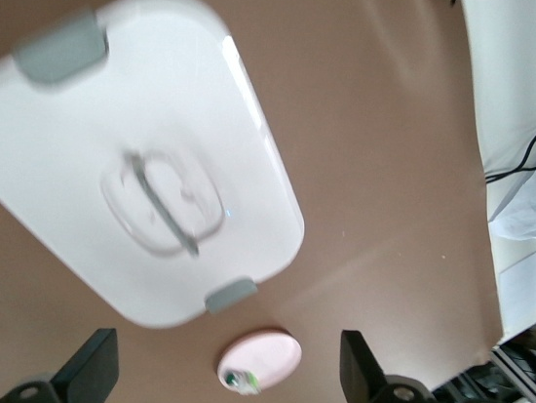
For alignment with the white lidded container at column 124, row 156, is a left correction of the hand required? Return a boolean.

true

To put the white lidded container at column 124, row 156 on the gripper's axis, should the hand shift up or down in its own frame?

up

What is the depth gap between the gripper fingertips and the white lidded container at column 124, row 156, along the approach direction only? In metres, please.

roughly 0.172 metres

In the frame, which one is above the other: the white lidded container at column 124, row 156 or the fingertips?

the white lidded container at column 124, row 156

